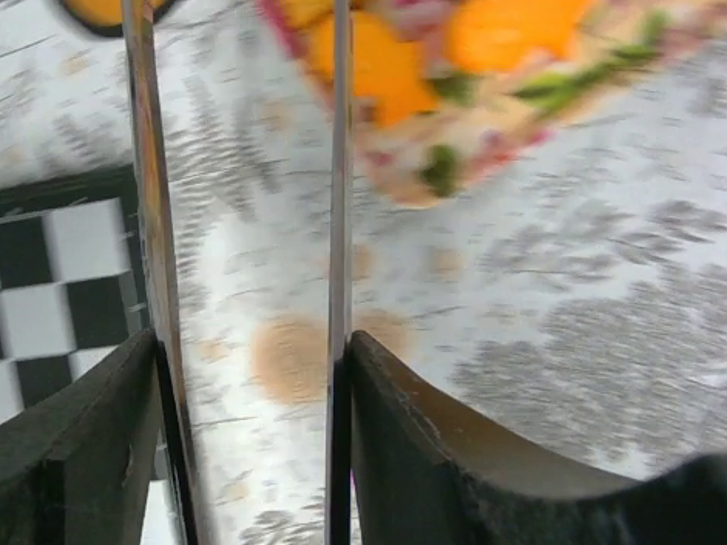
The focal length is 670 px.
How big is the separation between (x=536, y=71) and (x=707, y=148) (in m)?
0.081

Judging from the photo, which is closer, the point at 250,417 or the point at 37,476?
the point at 37,476

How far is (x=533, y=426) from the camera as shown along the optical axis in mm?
336

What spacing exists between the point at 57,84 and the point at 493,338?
25.1 centimetres

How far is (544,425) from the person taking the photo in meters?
0.336

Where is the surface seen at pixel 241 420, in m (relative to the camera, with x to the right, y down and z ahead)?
(-0.064, 0.076, 0.340)

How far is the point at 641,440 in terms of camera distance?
335 mm

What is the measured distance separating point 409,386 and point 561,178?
9.21 inches

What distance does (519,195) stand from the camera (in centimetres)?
32.2

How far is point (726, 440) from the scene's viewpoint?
0.334m

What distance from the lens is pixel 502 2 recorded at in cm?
29.2

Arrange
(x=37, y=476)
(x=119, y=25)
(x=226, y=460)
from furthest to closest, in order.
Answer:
(x=226, y=460) > (x=119, y=25) > (x=37, y=476)

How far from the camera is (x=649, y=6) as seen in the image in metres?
0.306

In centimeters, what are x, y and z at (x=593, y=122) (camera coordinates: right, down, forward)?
(10.1, -6.7, 31.7)

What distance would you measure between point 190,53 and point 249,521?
0.792 ft

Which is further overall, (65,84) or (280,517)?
(280,517)

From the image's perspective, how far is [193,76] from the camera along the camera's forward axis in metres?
0.318

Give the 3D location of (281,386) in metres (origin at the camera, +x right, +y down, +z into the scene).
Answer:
(-0.042, 0.058, 0.337)

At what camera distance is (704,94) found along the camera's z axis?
314 mm

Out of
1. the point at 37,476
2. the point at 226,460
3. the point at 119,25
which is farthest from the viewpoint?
the point at 226,460

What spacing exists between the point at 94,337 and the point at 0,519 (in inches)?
11.09

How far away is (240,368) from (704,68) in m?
0.251

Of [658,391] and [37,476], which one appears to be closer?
[37,476]
